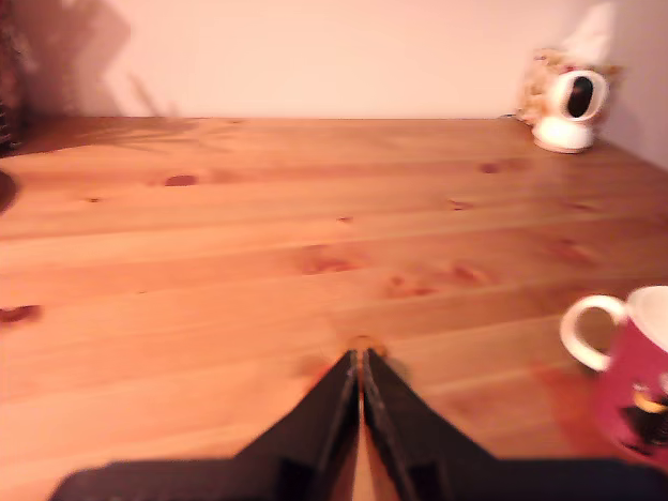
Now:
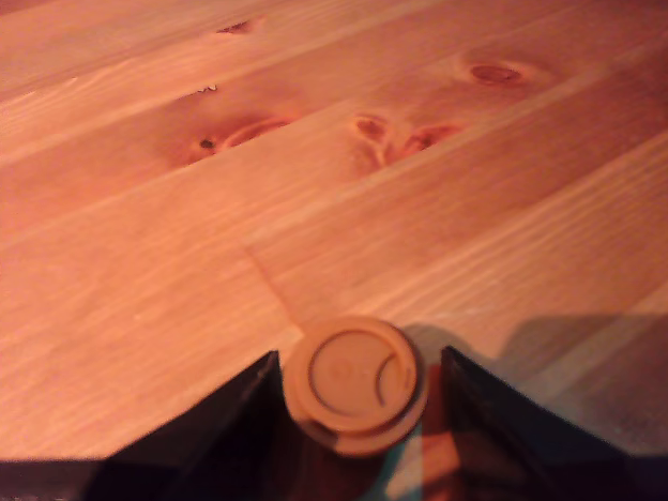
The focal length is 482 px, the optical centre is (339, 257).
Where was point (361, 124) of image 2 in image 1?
[392, 278]
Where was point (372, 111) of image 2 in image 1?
[399, 274]
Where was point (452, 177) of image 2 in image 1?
[425, 310]
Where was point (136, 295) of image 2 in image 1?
[280, 317]
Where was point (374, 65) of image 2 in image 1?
[406, 254]
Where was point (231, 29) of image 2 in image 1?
[343, 219]
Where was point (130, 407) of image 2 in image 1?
[273, 352]
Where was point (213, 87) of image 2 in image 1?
[327, 244]
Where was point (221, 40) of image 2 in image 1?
[337, 223]
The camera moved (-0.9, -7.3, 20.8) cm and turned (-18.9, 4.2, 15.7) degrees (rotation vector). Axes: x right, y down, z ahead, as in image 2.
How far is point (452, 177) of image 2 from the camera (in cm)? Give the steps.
In image 1: (425, 310)
Lens distortion: small
Without the rotation = (425, 310) rotated by (18.9, -4.2, -15.7) degrees = (380, 130)
Parallax in x = 380 - 452 = -72 px
Pixels from centre = 380 - 339 = 41 px
Depth = (focal length * move right - pixels from centre * move ahead) / parallax = (482 * (-0.9) - 41 * 20.8) / (-72) = (-433.8 - 852.8) / (-72) = -1286.6 / (-72) = 17.9 cm
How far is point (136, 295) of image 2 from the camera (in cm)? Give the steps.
In image 1: (280, 317)
Lens distortion: small
Without the rotation = (280, 317) rotated by (18.9, -4.2, -15.7) degrees = (240, 177)
Parallax in y = 177 - 295 = -118 px
Pixels from centre = 177 - 257 = -80 px
Depth = (focal length * move down - pixels from centre * move ahead) / parallax = (482 * (-7.3) - (-80) * 20.8) / (-118) = (-3518.6 - (-1664)) / (-118) = -1854.6 / (-118) = 15.7 cm
